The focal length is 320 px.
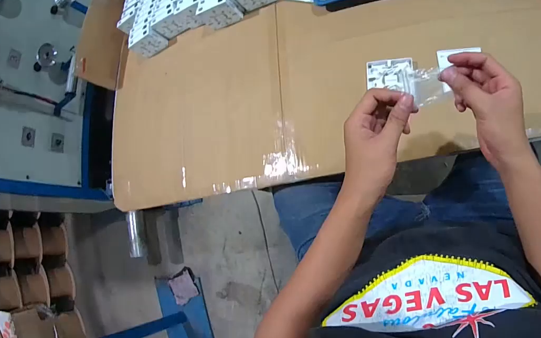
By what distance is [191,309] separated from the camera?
1.625 m

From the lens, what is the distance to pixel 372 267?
0.373m

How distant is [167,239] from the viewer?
1.734 metres

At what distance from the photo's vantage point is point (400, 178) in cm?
120.1

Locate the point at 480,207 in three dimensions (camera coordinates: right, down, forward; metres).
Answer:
(0.303, 0.058, 0.397)

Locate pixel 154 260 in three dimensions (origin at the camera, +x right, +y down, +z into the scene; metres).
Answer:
(-0.710, 0.518, 1.770)

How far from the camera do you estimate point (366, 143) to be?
0.352 m

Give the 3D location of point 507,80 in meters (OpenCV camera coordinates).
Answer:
(0.255, -0.103, 0.277)

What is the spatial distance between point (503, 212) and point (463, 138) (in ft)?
0.507

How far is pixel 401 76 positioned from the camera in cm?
52.5

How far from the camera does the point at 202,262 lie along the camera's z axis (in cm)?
160.8

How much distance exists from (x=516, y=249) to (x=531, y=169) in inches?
5.00

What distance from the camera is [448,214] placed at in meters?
0.414

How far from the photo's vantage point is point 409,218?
1.466ft

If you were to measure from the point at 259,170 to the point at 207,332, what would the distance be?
4.399ft
